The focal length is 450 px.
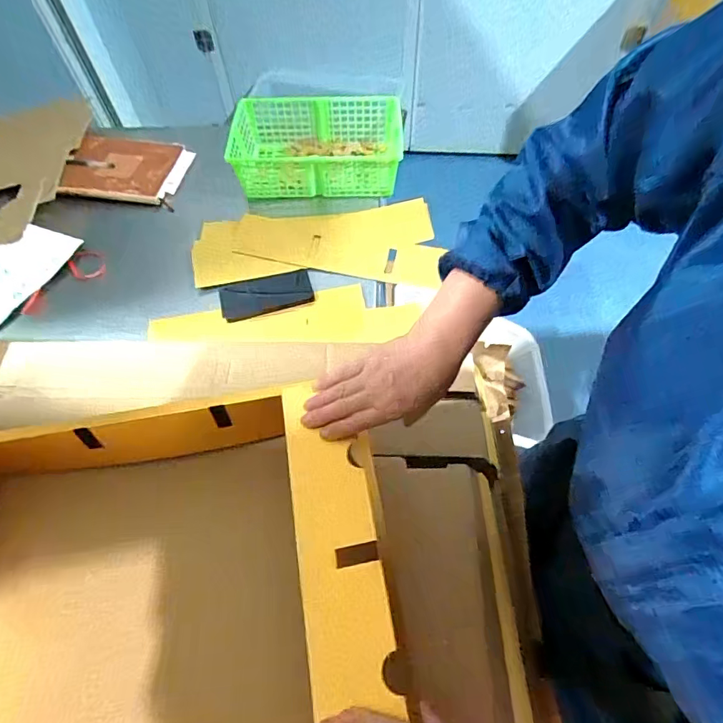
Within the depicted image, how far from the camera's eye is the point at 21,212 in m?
0.864

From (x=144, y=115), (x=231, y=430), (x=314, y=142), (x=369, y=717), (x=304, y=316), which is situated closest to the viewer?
(x=369, y=717)

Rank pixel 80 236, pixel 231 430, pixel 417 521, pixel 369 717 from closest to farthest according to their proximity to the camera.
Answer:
pixel 369 717, pixel 231 430, pixel 417 521, pixel 80 236

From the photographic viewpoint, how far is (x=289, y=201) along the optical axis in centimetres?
89.5

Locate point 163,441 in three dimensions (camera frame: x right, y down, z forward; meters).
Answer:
(-0.226, 0.091, 0.508)

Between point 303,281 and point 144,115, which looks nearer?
point 303,281

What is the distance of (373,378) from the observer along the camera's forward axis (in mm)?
438

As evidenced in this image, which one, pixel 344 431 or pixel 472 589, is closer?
pixel 344 431

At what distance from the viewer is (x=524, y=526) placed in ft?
1.859

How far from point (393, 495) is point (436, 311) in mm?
278

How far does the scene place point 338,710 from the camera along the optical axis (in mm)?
354

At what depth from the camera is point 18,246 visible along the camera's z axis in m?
0.841

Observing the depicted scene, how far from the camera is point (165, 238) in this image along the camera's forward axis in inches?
34.90

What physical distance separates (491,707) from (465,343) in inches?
14.85

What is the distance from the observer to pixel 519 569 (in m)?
0.546

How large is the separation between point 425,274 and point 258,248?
12.08 inches

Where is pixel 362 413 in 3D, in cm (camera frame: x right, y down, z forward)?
(0.1, 5.2, 44.1)

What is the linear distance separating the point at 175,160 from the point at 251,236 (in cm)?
32.3

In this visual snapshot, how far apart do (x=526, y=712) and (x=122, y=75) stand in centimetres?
238.2

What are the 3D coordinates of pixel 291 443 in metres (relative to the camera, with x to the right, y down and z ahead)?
(-0.073, 0.086, 0.468)

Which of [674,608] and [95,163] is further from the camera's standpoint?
[95,163]

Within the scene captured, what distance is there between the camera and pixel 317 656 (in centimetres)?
38.6

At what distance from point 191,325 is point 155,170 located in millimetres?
431
